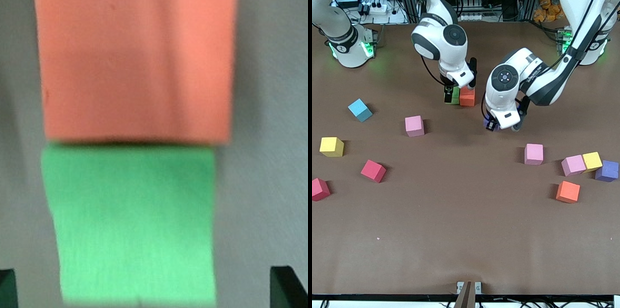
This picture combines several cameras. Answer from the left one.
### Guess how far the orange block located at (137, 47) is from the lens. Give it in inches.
5.3 in

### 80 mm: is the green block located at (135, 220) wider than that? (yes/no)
No

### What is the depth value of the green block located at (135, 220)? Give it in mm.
151 mm

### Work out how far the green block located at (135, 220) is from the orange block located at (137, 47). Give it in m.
0.061 m

